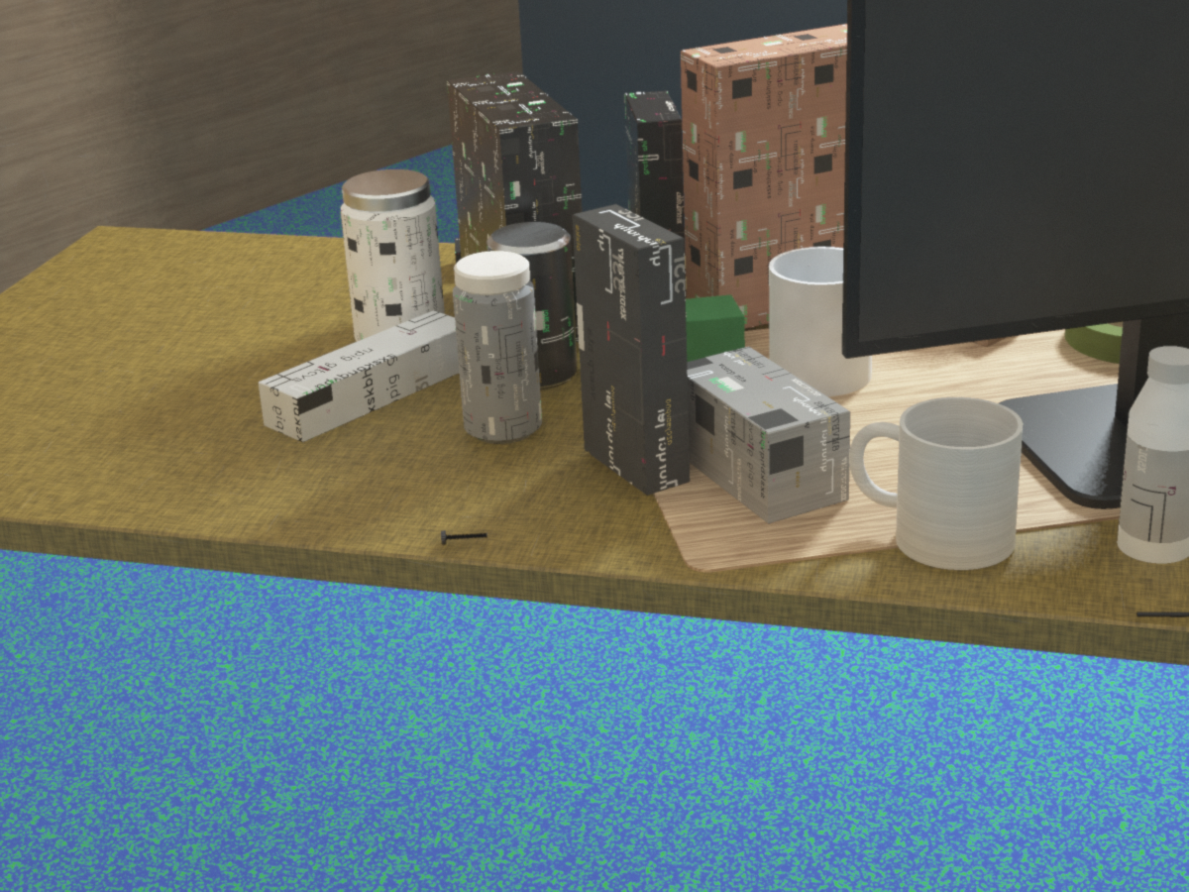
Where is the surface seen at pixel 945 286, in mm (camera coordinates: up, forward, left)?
(108, 1252, -237)

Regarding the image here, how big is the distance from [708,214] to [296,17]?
244.6 cm

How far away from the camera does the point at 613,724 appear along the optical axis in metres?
2.129

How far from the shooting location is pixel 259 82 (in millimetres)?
3751

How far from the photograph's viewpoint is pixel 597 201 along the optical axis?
9.995 ft

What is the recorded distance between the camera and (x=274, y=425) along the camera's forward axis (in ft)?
4.716

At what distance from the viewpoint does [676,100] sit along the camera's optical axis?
9.634ft

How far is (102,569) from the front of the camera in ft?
8.231

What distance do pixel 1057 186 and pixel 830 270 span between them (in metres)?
0.273

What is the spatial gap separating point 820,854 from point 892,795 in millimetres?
129

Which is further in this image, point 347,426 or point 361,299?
point 361,299

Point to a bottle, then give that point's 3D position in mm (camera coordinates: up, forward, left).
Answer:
(1158, 463), at (-11, 1171, -357)

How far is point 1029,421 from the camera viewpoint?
136.9 cm

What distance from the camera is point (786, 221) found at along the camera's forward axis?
155.0 centimetres

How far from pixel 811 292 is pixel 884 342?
0.160 m

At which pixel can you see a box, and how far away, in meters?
(632, 346), 1.271 meters

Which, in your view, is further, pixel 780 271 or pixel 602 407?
pixel 780 271

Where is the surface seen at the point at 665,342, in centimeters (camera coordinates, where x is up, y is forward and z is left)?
(7.1, 126.9, -4.9)
